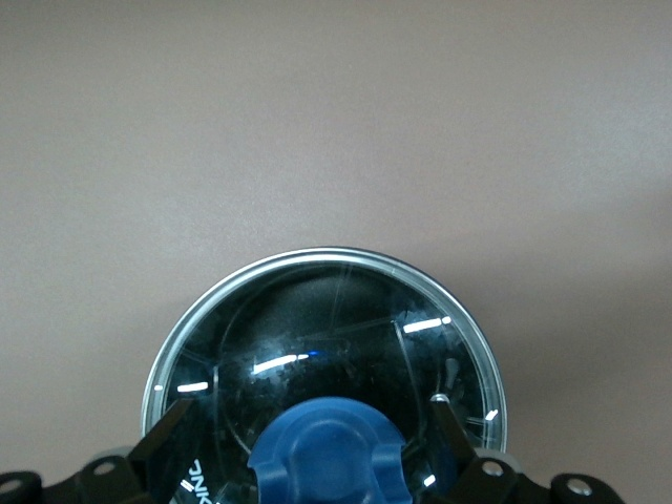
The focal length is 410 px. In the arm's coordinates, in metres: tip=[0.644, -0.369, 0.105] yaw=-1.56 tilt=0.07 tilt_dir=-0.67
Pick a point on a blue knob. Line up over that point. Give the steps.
Blue knob: pixel (327, 462)
Going straight down, the gripper lands at: (313, 410)
Error right in the image ≈ 0.005 m
Error up in the image ≈ -0.007 m
Image right, in the arm's axes = (cos(yaw), sin(yaw)) = (cos(-1.56), sin(-1.56)) = (0.011, -1.000)
Image up, in the arm's axes = (-sin(yaw), cos(yaw)) = (1.000, 0.011)
Move = error right × image right + error up × image up = 0.005 × (0.011, -1.000) + (-0.007) × (1.000, 0.011) = (-0.007, -0.005) m
Target = tip + move = (0.644, -0.369) + (-0.007, -0.005) = (0.637, -0.374) m
Distance to move = √((-0.007)² + (-0.005)²) = 0.009 m
Already lined up (within 0.02 m)? 0.009 < 0.02, so yes
